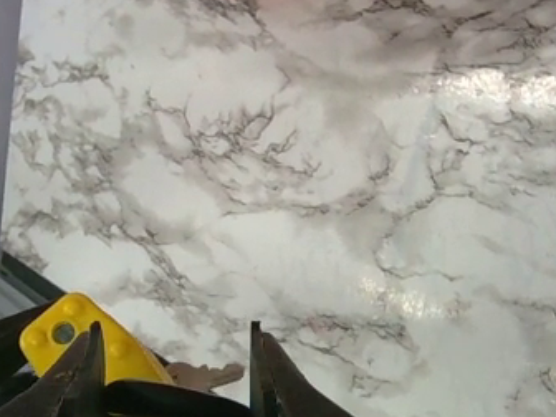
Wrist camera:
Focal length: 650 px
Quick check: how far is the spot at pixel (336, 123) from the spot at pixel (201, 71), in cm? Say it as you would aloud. fourteen centimetres
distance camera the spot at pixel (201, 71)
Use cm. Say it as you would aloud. fifty-two centimetres
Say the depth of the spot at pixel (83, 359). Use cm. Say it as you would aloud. twelve centimetres
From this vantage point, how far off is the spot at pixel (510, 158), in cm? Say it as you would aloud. thirty-seven centimetres
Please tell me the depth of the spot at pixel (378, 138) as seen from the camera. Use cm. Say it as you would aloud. forty-two centimetres
